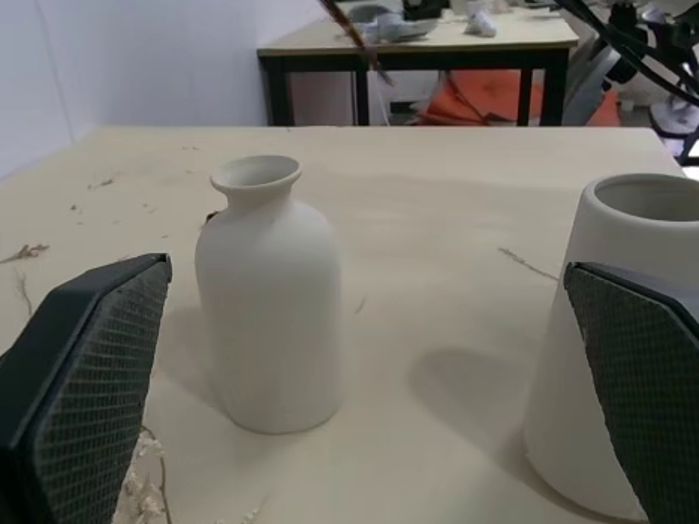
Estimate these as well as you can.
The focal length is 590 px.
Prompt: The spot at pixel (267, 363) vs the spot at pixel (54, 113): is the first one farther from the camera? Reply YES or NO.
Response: NO

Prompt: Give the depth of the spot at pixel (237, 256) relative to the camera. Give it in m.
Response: It's about 0.281 m away.

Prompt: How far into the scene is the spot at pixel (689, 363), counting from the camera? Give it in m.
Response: 0.072 m, roughly.

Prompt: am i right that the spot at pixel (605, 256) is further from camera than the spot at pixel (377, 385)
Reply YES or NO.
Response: NO

